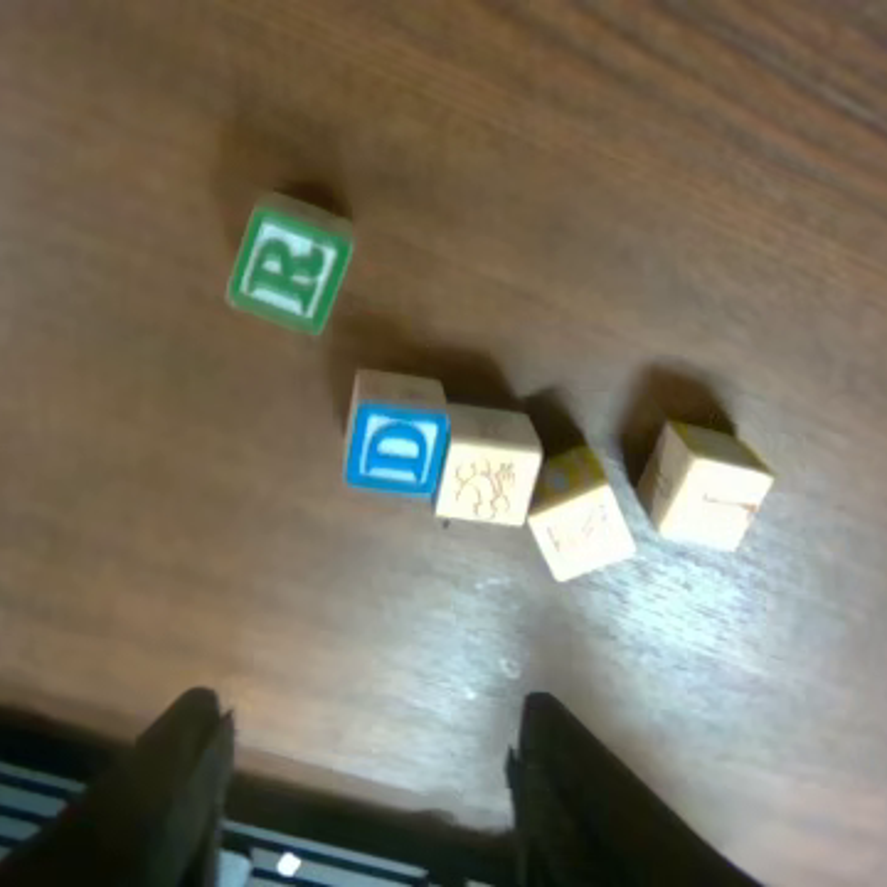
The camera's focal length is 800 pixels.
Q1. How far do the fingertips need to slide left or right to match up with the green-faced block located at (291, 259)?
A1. left by 2.2 centimetres

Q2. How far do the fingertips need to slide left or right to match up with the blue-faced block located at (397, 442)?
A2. right by 0.9 centimetres

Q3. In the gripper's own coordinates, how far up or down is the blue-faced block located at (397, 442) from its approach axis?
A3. down by 3.5 centimetres

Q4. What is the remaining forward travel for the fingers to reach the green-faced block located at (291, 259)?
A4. about 15.6 centimetres

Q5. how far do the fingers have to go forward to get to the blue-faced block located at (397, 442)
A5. about 15.9 centimetres

